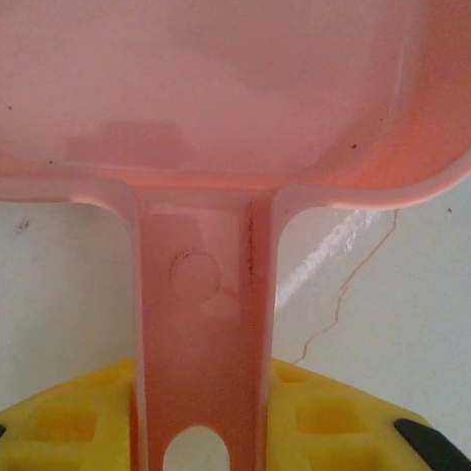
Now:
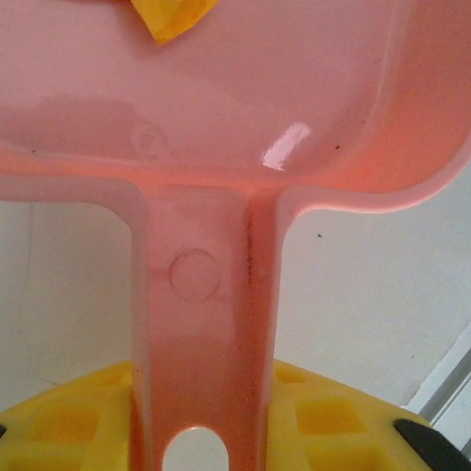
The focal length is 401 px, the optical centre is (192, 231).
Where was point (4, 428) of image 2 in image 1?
on the gripper
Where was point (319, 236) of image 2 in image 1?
[449, 211]
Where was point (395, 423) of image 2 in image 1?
on the gripper
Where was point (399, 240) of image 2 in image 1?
out of view
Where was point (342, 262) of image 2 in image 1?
out of view
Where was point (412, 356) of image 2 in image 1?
out of view
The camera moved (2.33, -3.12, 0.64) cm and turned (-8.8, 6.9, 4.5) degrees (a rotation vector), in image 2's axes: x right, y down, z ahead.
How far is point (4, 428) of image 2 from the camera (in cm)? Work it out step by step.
Match in image 1: it moves with the camera, so can't triangulate
Depth ≈ 6.5 cm
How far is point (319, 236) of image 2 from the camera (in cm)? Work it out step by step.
Match in image 1: (449, 211)
Lens distortion: small
Corrected for the turn = (449, 211) rotated by (8.8, -6.9, -4.5) degrees = (386, 134)
Parallax in y = 134 − 236 = -102 px
Pixels from centre = 134 − 231 = -97 px
Depth = (focal length × move down − pixels from centre × move ahead) / parallax = (401 × (-3.12) − (-97) × 0.64) / (-102) = (-1251.12 − (-62.08)) / (-102) = -1189.04 / (-102) = 11.7 cm
